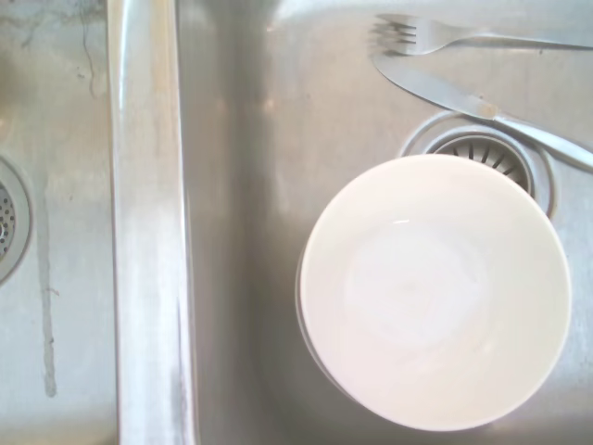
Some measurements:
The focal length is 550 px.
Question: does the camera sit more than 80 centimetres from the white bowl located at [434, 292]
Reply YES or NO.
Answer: NO.

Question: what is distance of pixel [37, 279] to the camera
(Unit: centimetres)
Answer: 40.2 centimetres.

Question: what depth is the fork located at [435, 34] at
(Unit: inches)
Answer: 16.5 inches.

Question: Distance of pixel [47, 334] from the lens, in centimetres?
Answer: 39.9 centimetres.

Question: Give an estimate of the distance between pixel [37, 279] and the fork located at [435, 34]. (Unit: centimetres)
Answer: 34.2 centimetres.

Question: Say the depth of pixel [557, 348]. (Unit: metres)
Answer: 0.305 metres.

